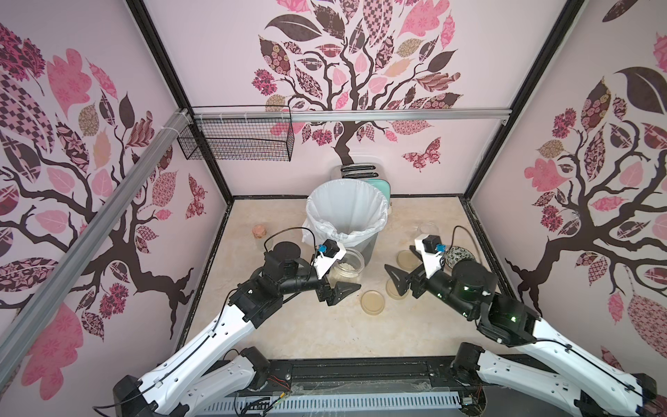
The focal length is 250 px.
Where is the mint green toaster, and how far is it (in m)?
(374, 174), 1.075 m
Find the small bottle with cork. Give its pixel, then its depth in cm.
(258, 230), 96.7 cm
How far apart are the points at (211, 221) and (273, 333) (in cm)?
59.2
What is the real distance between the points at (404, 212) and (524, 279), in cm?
51.9
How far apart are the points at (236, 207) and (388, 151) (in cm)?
76.4
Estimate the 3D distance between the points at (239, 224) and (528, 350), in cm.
104.7
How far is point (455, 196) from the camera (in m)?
1.270
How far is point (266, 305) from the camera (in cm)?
49.6
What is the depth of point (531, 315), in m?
0.472
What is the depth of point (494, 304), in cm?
50.0
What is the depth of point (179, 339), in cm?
86.8
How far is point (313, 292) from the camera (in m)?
0.930
